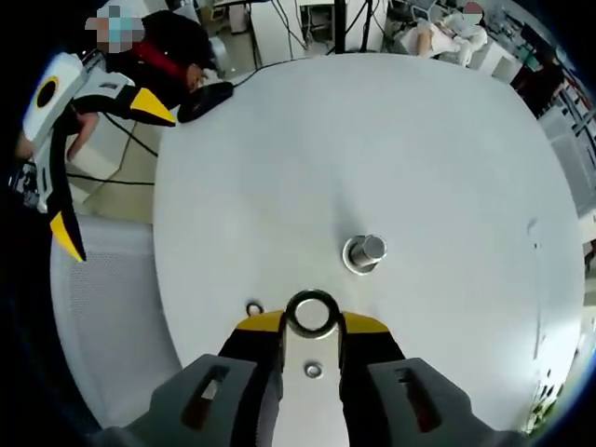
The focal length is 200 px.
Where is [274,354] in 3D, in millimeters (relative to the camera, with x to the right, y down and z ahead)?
(-12, 48, 64)

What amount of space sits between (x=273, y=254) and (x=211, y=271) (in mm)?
76

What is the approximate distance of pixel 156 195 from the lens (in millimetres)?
238

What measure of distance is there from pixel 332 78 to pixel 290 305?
33.8cm

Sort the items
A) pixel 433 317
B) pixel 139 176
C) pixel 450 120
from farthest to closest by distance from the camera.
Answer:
1. pixel 139 176
2. pixel 450 120
3. pixel 433 317

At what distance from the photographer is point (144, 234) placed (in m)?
0.217

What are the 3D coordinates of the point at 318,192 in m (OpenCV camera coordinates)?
(0.015, -0.039, 0.213)

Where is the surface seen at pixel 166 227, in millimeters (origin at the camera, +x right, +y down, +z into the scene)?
(-190, -1, 223)

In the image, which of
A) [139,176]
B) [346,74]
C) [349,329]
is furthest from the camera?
[139,176]

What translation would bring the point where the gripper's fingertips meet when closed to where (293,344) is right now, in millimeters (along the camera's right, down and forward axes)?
(-15, 56, 52)

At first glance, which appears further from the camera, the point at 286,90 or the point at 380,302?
the point at 286,90

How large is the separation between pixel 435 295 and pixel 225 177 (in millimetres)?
285

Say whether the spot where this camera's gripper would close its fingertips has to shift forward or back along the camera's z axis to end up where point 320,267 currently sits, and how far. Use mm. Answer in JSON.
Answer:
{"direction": "forward", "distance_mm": 69}

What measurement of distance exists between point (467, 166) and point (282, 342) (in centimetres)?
31.5

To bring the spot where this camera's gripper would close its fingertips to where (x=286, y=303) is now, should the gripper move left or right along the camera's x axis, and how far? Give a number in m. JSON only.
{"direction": "left", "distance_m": 0.023}

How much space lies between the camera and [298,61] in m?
0.284

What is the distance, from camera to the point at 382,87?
0.251m

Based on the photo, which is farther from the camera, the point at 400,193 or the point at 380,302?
the point at 400,193

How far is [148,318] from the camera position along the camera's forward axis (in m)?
0.191

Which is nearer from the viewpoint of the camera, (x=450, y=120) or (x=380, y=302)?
(x=380, y=302)

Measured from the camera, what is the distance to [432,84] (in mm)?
253

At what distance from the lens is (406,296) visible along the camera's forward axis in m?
0.178

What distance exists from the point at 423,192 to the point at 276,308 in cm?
21.1

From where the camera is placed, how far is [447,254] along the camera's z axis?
18.3cm

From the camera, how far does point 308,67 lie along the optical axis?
0.904ft

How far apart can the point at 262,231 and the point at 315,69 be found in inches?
11.99

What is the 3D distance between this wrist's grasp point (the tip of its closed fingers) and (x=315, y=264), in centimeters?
7.5
